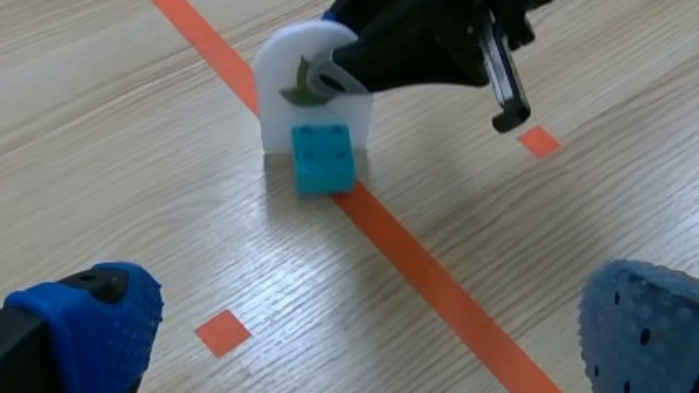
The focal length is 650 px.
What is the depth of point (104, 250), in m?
0.343
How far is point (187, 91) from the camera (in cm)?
40.5
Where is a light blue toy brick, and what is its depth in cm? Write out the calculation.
Location: (323, 156)
Edges: (323, 126), (323, 194)
Span in pixels = 194 - 126 = 68 px
Actual span ≈ 3.7 cm
Distance = focal length · actual span / span in pixels = 650 · 3.7 / 68 = 35.4 cm
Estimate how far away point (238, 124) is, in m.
0.391
